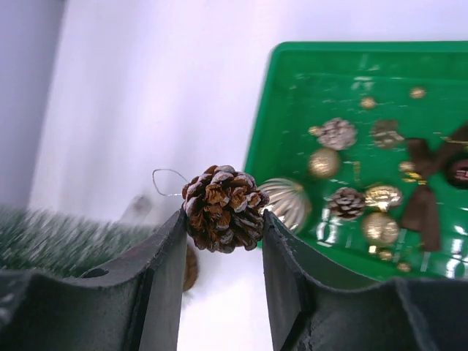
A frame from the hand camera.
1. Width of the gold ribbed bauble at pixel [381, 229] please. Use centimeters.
3.6cm
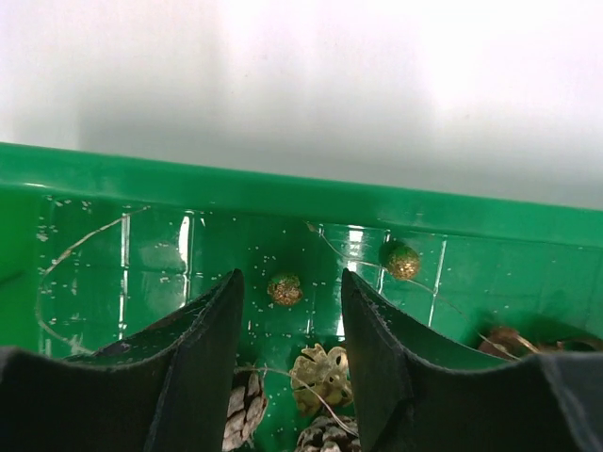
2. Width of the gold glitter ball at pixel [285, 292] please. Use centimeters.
1.4cm
